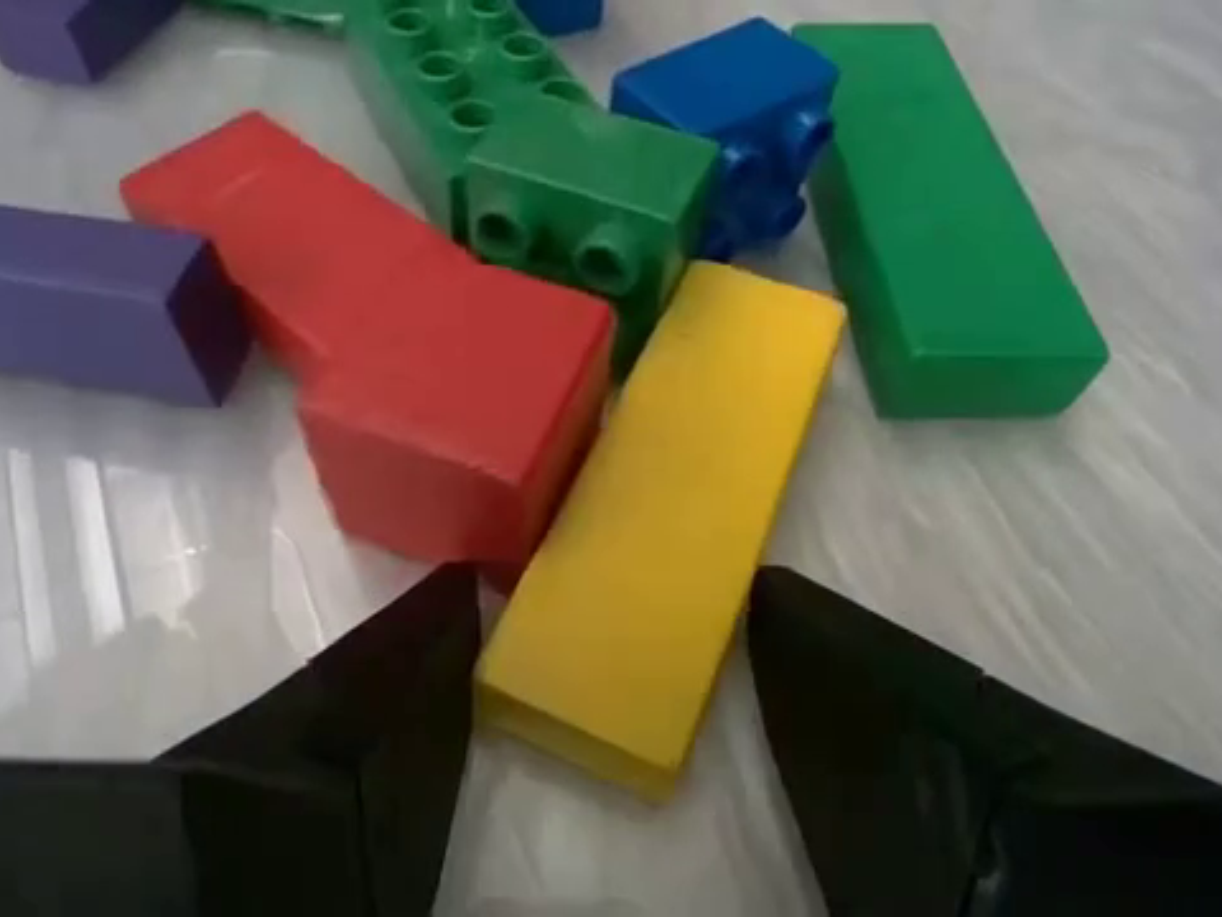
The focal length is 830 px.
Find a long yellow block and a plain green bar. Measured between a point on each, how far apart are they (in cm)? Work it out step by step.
Long yellow block: at (599, 663), depth ≈ 9.3 cm
Plain green bar: at (973, 327), depth ≈ 12.1 cm
Difference across the image ≈ 7.2 cm
Depth difference = 12.1 − 9.3 = 2.8 cm
Total distance = √(difference across the image² + depth difference²) = √(7.2² + 2.8²) = 7.7 cm
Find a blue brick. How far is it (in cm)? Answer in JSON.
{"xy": [742, 87], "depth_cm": 12.6}
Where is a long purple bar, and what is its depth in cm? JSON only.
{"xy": [80, 301], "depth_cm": 11.7}
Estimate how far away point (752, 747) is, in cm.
10.2
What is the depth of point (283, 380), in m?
0.13
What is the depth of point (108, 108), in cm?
17.7
